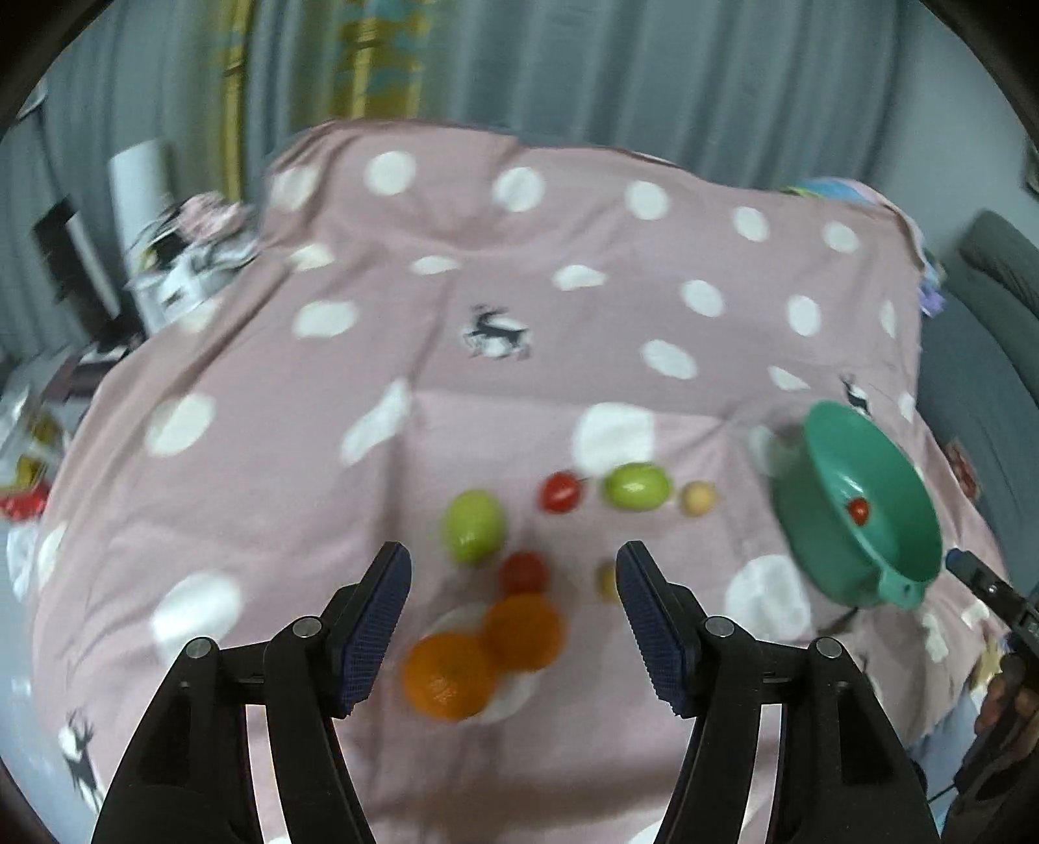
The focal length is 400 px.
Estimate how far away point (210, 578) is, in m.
0.188
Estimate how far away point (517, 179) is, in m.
0.485
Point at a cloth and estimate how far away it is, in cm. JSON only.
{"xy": [452, 311], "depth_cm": 42.6}
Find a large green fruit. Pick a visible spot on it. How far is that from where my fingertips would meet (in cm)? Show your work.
Where the fingertips would meet: at (515, 548), depth ≈ 13.1 cm
Large green fruit: at (474, 520), depth ≈ 22.7 cm
Ahead = object depth − fingertip depth = 22.7 − 13.1 = 9.6 cm
Right of the fingertips ≈ -2.4 cm
Down from the fingertips ≈ 0.9 cm
Straight-line distance = √(ahead² + right² + down²) = √(9.6² + (-2.4)² + 0.9²) = 9.9 cm
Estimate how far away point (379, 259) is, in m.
0.485
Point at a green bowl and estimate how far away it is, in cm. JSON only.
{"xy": [820, 487], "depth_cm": 23.2}
